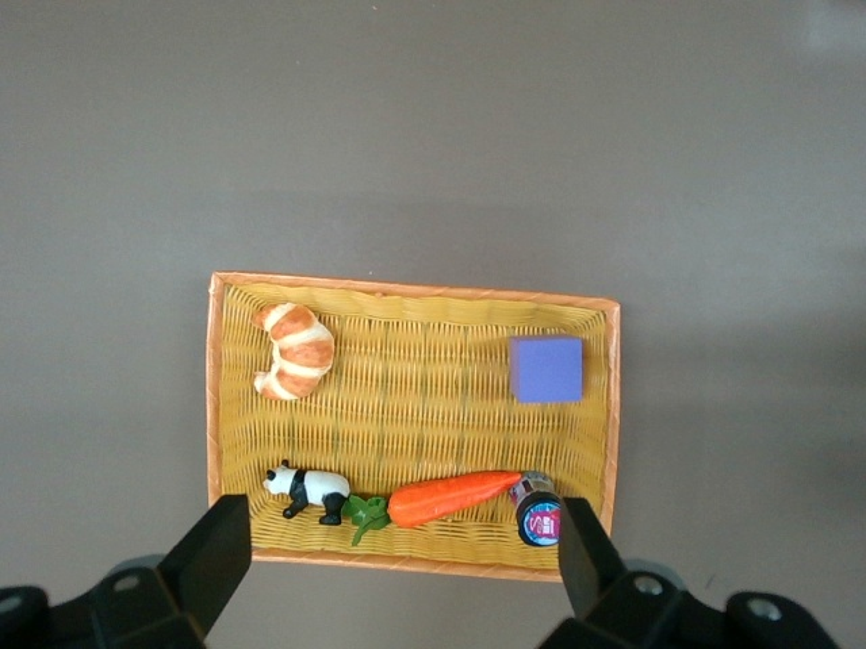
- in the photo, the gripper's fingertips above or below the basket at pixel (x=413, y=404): Below.
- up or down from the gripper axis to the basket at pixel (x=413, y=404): Down.
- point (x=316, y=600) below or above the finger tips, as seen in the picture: Below.
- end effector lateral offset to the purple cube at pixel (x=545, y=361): 11.2 cm right.
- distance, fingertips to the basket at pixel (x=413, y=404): 39.8 cm.
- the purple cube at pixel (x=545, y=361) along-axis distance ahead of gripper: 33.3 cm.
